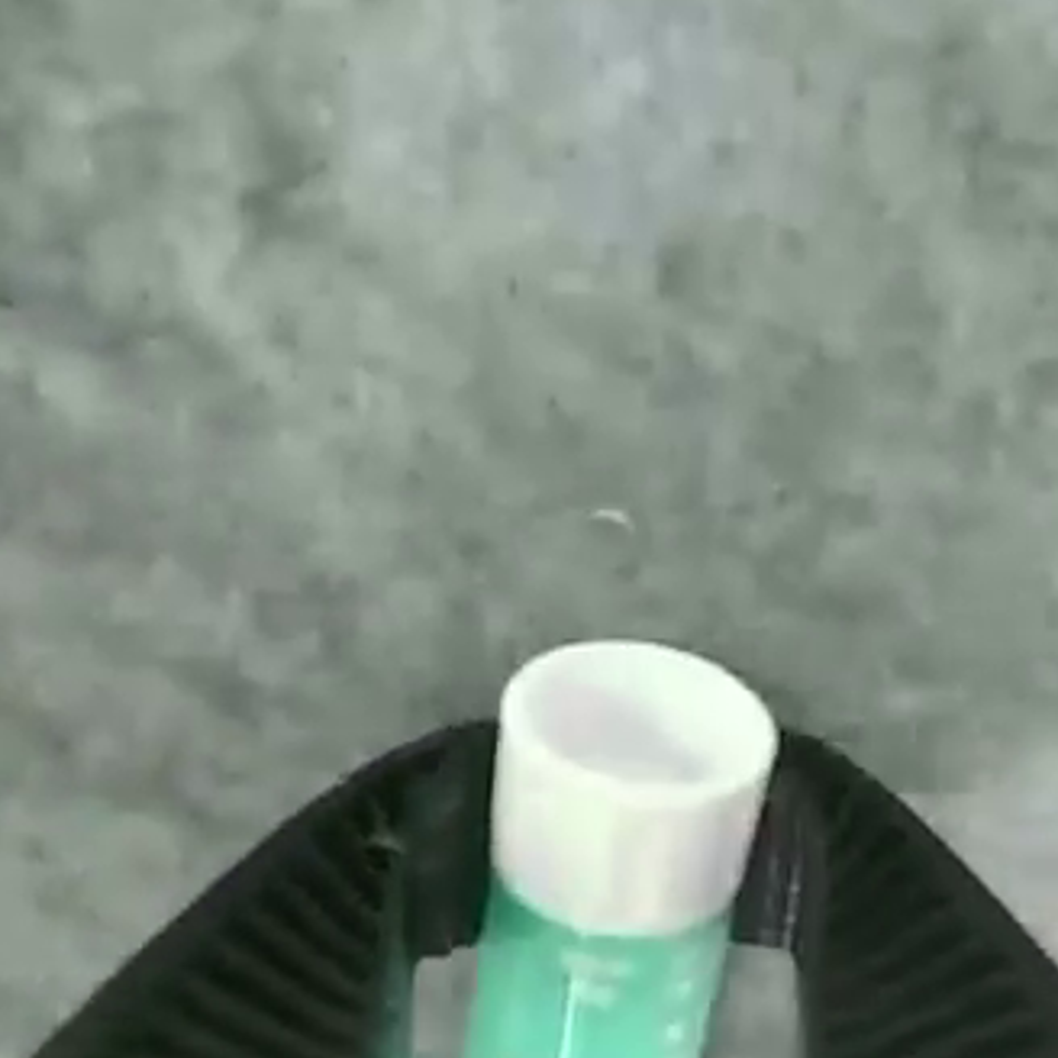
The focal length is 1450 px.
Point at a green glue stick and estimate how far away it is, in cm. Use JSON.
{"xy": [633, 762], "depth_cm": 10.5}
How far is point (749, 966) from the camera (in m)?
0.13
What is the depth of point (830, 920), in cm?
10.5
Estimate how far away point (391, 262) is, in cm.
10.1
